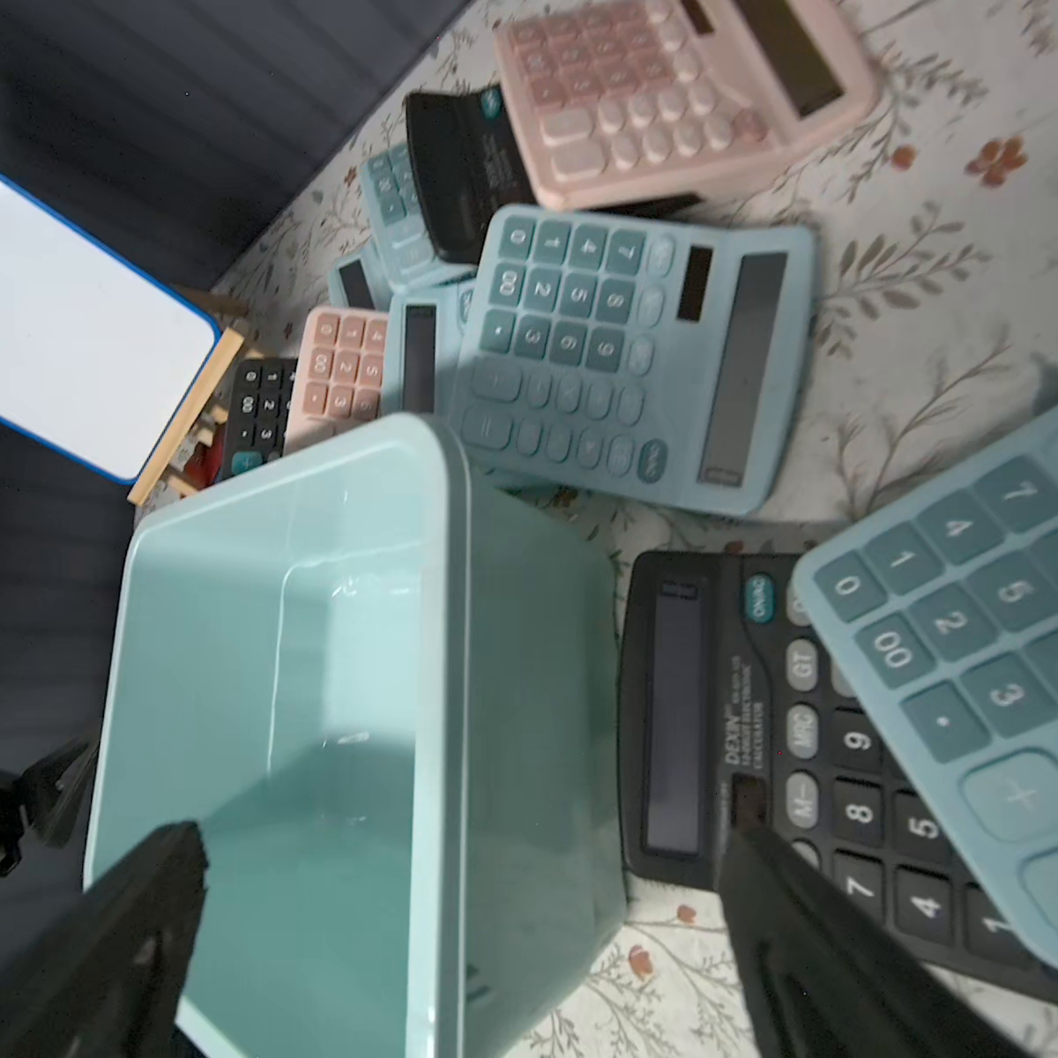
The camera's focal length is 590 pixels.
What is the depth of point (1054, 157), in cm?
21.2
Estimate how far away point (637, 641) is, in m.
0.243
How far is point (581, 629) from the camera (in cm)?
26.4
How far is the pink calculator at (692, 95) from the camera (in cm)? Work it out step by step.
Real size ~ 15.3 cm
Opposite edges: (511, 114), (874, 76)
Apparent size = sqrt((874 - 511)**2 + (114 - 76)**2) = 365 px
Depth = focal length * real size / apparent size = 590 * 15.3 / 365 = 24.7 cm
